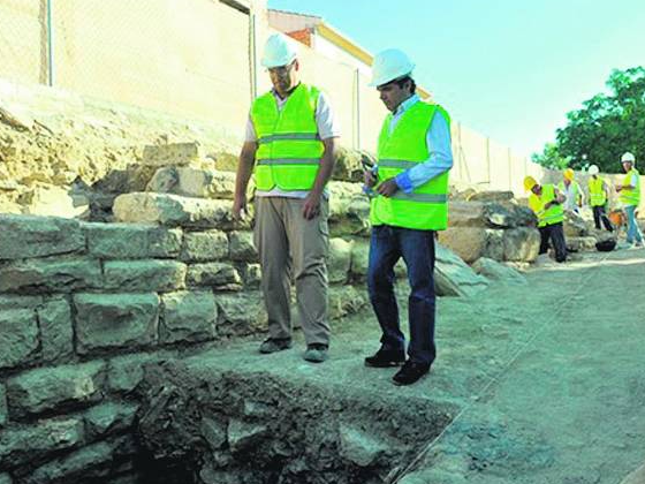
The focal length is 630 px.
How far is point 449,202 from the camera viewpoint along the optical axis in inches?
355

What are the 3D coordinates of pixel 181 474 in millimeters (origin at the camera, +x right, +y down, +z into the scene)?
(-872, 1438, 3943)

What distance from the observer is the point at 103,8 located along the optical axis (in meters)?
5.66

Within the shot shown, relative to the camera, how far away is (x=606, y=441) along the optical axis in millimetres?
2442

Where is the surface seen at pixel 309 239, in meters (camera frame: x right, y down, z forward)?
(-0.08, -0.02, 3.78)

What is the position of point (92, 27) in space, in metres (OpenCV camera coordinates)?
(-2.00, -1.87, 5.55)

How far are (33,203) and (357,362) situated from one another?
2.27m

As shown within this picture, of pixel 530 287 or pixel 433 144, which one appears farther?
pixel 530 287

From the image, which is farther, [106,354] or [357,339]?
[357,339]

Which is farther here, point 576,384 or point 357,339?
point 357,339

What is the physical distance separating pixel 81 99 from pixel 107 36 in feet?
2.95

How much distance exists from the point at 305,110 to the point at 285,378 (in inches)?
61.9

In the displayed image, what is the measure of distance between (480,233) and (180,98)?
393cm

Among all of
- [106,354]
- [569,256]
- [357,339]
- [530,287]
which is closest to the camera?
[106,354]

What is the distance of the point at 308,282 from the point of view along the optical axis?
380 cm

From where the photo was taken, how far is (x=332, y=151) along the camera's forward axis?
3.76 m

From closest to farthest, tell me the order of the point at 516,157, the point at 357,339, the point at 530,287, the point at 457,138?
the point at 357,339
the point at 530,287
the point at 457,138
the point at 516,157

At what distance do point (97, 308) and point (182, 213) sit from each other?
0.80m

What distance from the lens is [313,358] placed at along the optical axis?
367 centimetres

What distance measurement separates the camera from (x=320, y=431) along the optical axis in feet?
10.5

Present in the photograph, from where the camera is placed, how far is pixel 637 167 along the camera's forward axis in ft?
116

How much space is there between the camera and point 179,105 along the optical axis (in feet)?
21.0

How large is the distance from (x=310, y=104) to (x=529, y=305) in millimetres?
2955
